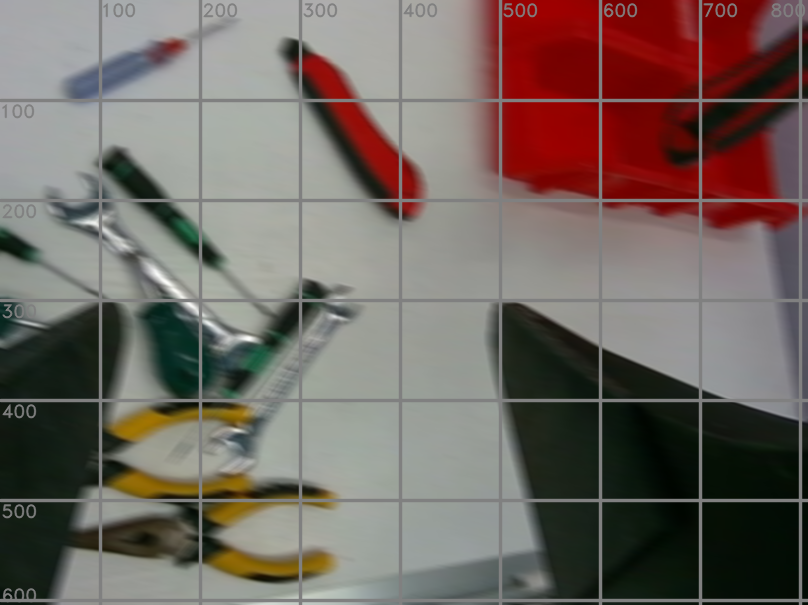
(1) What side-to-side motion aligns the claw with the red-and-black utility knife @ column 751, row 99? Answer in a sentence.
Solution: Centering the tool tip on the red-and-black utility knife @ column 751, row 99 calls for a sideways translation of 0.233 meters right.
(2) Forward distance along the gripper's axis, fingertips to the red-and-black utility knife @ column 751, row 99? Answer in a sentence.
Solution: Depth-wise, along the approach, the red-and-black utility knife @ column 751, row 99 lies in front of the fingers by 0.188 meters.
